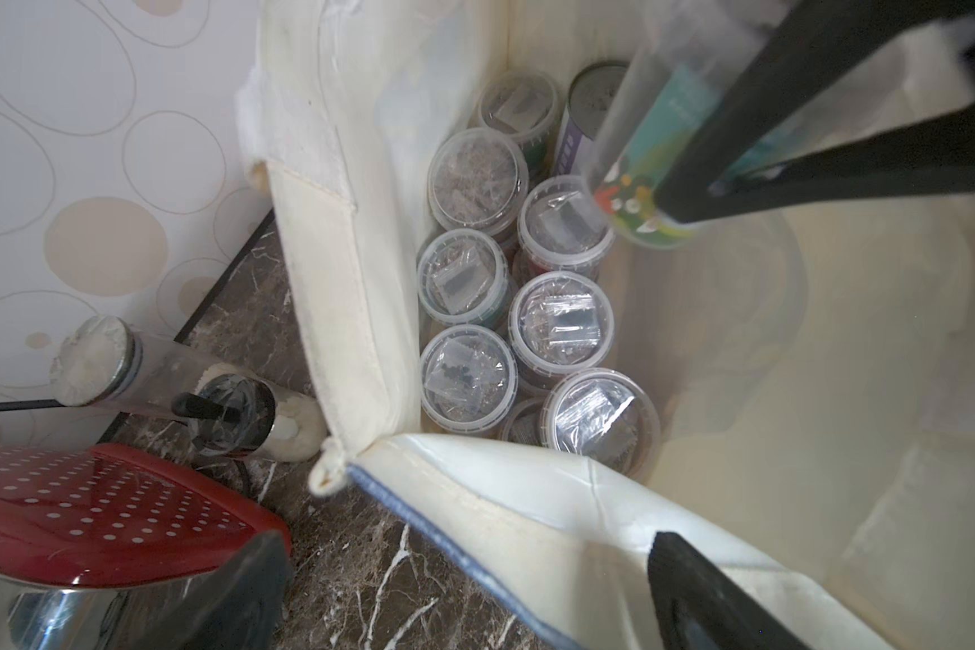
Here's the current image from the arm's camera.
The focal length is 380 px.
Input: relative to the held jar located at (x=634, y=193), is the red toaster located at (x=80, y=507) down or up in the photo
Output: down
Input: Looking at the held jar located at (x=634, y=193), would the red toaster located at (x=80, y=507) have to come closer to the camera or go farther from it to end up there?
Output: closer
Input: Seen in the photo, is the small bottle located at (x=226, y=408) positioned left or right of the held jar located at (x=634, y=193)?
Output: left
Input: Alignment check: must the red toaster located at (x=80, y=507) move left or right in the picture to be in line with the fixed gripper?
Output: right
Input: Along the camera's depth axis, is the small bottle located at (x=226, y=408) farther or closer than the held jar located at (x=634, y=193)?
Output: farther
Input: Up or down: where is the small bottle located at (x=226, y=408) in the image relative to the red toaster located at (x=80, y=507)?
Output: up
